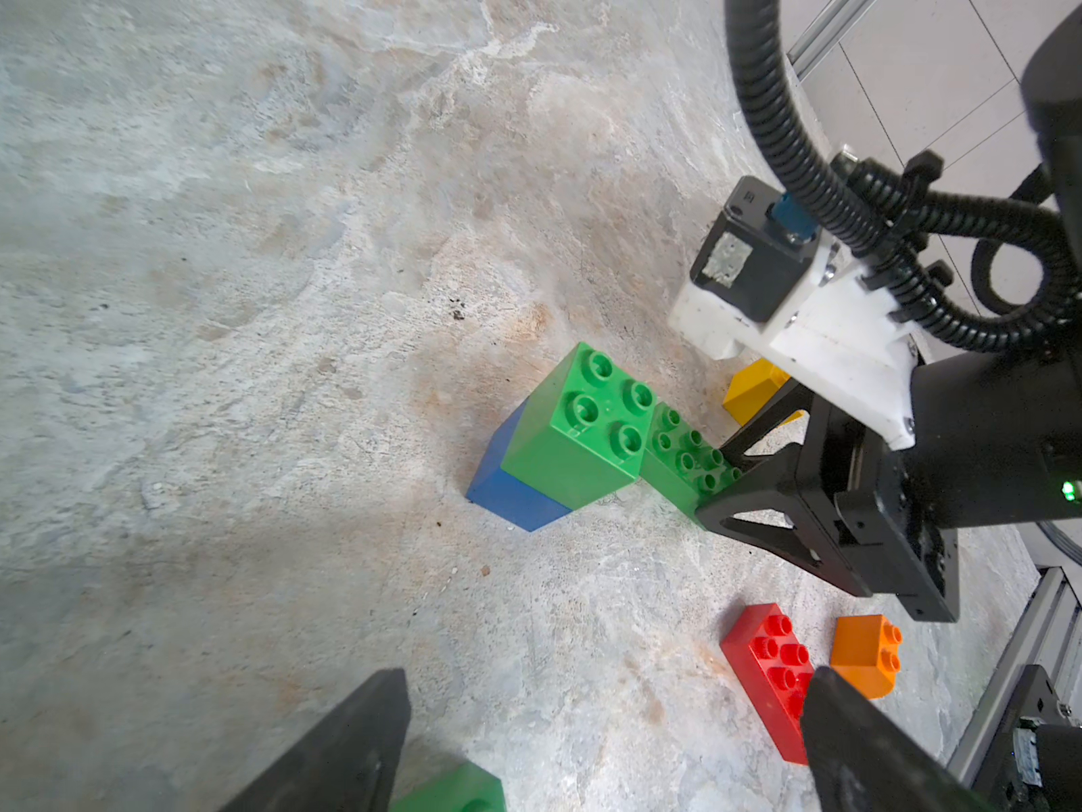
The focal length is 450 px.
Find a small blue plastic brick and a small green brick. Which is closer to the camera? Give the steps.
Small blue plastic brick: at (498, 492), depth ≈ 16.3 cm
Small green brick: at (575, 449), depth ≈ 12.7 cm
Depths: 12.7 < 16.3
Closer: small green brick
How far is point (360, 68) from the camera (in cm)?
22.0
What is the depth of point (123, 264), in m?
0.143
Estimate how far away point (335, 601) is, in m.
0.143
